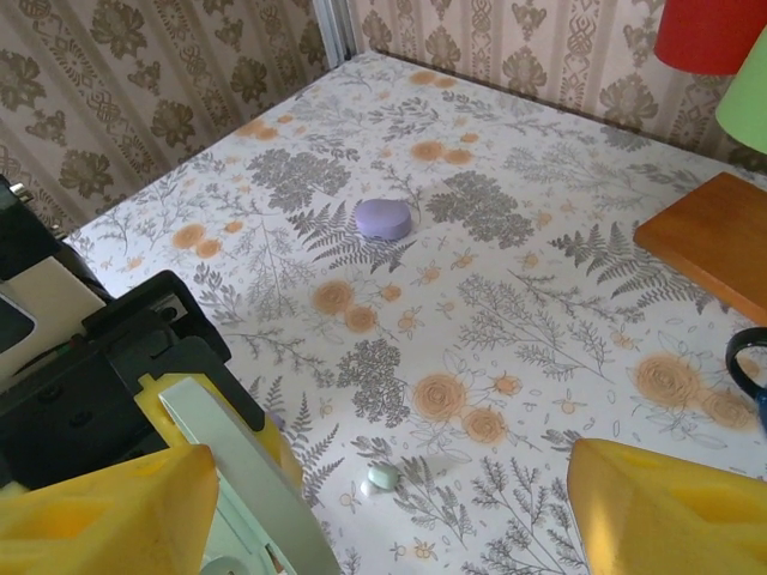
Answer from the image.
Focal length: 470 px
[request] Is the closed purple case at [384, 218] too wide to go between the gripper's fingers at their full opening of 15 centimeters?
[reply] No
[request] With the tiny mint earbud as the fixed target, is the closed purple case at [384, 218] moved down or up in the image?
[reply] Down
